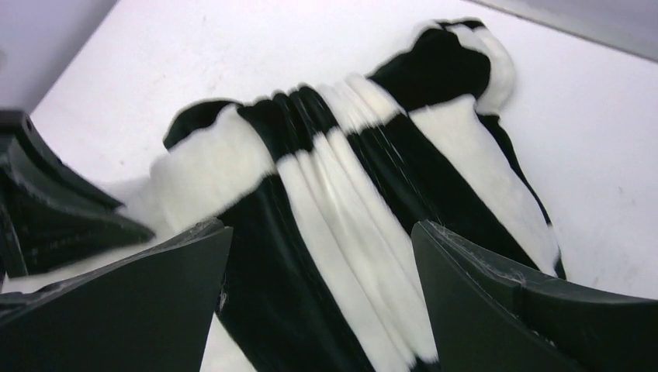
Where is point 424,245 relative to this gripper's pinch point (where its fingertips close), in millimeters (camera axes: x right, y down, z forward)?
(42, 6, -15)

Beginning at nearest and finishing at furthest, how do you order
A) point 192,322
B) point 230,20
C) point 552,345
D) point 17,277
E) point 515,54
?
point 552,345 < point 192,322 < point 17,277 < point 515,54 < point 230,20

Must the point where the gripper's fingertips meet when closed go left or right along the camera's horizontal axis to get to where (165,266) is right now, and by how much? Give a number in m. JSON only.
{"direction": "left", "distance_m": 0.041}

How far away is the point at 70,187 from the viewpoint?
0.749 ft

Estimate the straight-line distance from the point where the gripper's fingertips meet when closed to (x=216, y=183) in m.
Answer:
0.141

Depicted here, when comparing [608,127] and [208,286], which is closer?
[208,286]

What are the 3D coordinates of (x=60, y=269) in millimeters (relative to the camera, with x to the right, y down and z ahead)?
(-193, 61, 241)

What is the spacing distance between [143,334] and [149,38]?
24.70 inches

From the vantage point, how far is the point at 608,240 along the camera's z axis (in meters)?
0.364

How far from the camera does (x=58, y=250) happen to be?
9.14 inches

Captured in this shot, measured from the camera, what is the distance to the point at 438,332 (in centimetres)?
12.0

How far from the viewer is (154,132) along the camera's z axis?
1.703 ft

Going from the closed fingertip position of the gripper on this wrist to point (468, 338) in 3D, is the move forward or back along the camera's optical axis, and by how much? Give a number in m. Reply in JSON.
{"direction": "back", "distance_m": 0.054}

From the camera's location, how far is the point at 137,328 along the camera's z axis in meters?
0.078

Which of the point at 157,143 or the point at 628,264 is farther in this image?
the point at 157,143

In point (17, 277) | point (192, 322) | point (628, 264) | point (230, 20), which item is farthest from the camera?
point (230, 20)

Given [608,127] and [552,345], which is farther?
[608,127]

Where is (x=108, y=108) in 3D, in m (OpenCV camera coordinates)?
(-0.360, -0.128, 0.551)

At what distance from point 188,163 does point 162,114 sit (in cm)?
31.0

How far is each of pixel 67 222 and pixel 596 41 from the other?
60.7 cm

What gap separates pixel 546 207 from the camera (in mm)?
384

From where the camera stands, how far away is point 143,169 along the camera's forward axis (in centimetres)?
50.5

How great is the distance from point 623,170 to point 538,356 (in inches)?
17.19

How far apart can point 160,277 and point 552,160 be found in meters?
0.442

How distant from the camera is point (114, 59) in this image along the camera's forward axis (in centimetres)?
57.6

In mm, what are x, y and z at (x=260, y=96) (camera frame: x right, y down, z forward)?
(-98, -132, 498)

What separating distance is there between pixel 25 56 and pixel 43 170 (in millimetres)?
505
